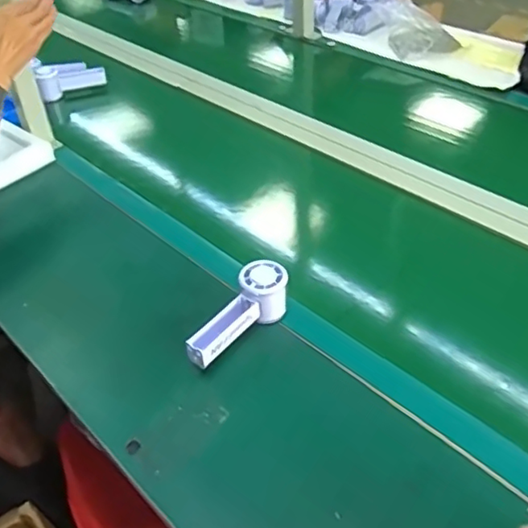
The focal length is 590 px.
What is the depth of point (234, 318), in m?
0.673
